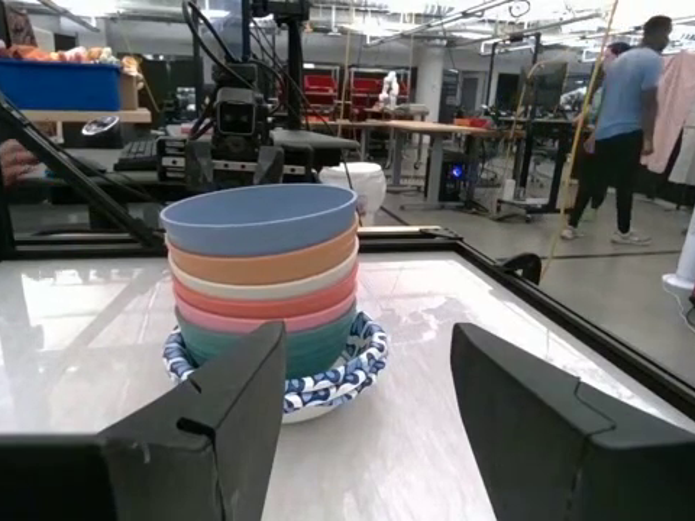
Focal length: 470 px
What's the distance to the point at <368, 267> from the camera position?
About 78 centimetres.
What's the extra depth of the point at <449, 164> beyond the point at <481, 437>?
About 457 centimetres.
Can you tell how far the point at <592, 44> is from the camera?
About 472 centimetres.
How far from the camera would you say the point at <385, 94> is?
About 494 centimetres.
Are the camera and the point at <367, 31> separated by more than 910 centimetres?
No.
Quick one: depth of the point at <394, 102>?
About 497 centimetres.
